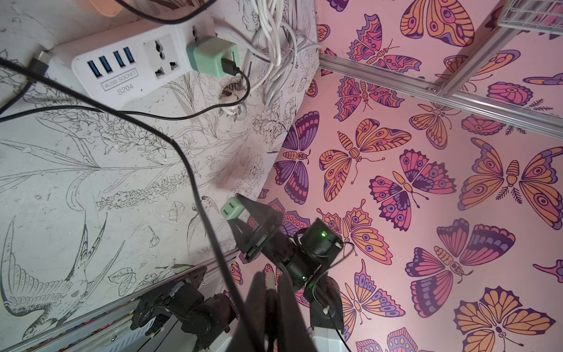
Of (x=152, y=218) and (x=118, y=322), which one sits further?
(x=118, y=322)

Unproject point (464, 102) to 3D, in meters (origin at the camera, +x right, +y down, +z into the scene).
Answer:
(0.577, -0.195, 0.589)

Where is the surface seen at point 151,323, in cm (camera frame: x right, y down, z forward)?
(-27.2, 31.9, 44.4)

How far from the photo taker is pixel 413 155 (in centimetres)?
63.1

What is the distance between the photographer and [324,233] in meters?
0.369

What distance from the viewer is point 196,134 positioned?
13.30 inches

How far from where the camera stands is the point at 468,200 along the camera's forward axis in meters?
0.574

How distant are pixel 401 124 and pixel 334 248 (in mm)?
511

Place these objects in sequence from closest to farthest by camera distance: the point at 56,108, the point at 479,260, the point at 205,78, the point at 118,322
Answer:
the point at 56,108 → the point at 205,78 → the point at 118,322 → the point at 479,260

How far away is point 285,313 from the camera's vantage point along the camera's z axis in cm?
6.8

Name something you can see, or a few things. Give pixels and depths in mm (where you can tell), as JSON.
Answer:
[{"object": "loose USB plug", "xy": [40, 61], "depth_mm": 156}, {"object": "green plug adapter", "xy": [232, 208], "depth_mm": 409}, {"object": "thick black cable", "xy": [188, 171]}, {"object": "white power strip", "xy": [127, 64], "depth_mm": 185}]

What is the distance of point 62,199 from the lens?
0.685 feet

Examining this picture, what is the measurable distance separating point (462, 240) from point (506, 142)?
29.1 centimetres

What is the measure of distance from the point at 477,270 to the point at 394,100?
20.69 inches

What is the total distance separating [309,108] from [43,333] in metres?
0.788

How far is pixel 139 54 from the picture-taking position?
190 millimetres

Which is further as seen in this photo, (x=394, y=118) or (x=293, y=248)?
(x=394, y=118)

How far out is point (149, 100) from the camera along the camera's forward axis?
0.246m
